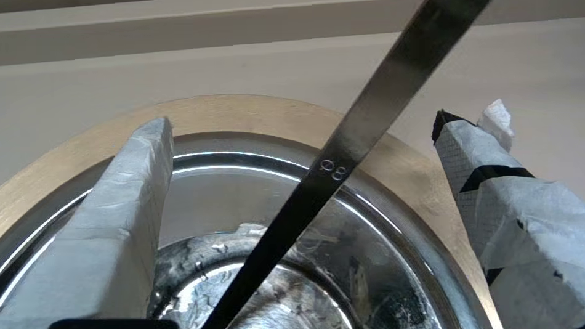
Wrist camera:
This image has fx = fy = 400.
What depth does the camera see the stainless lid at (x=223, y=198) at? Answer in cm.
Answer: 19.4 centimeters
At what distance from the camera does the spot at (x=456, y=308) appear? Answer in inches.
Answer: 6.8 inches
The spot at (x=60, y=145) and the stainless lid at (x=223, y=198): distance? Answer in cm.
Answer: 9.3 centimeters
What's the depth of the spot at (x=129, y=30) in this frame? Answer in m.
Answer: 0.220 meters
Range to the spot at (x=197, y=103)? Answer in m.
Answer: 0.214 meters
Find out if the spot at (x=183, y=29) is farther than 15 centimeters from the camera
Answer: yes
